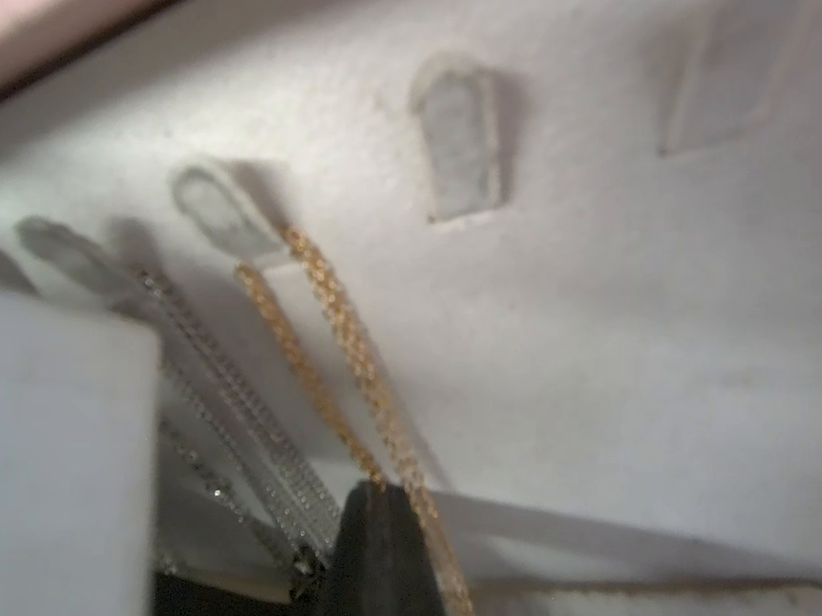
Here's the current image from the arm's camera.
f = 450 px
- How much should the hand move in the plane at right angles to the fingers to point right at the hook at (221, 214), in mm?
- Go 20 millimeters left and 63 millimeters up.
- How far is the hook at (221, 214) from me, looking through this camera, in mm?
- 64 millimeters.
